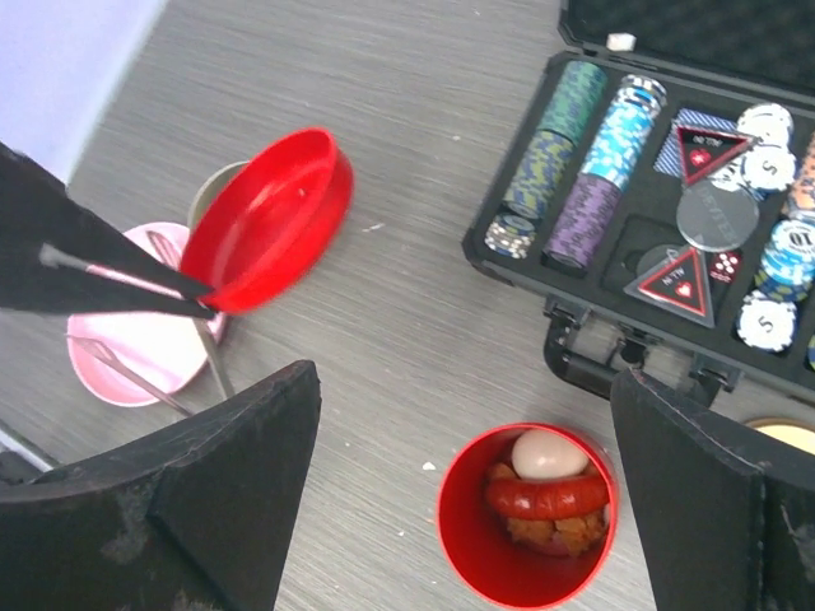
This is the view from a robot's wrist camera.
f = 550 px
Query: Must the jaws be moved left so they line up with the bowl at pixel (x=520, y=578)? Return a boolean.
Result: false
